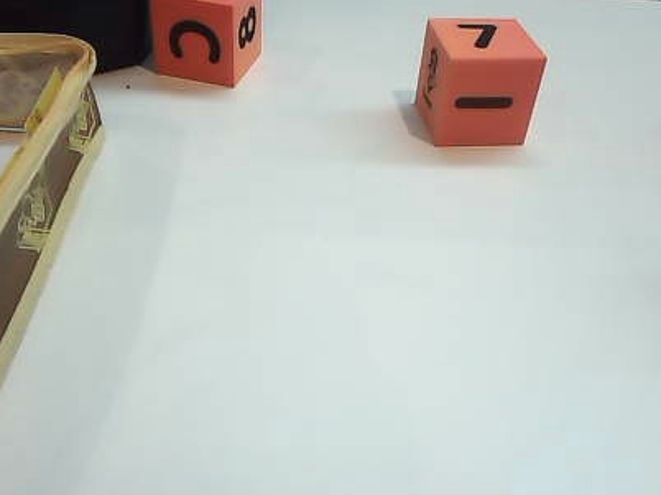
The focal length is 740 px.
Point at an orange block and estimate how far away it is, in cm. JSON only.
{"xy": [206, 9], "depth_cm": 41.7}
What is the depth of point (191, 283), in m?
0.305
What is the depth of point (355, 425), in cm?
25.4
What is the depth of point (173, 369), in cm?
26.9
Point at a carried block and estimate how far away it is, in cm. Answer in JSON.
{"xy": [484, 63], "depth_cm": 37.3}
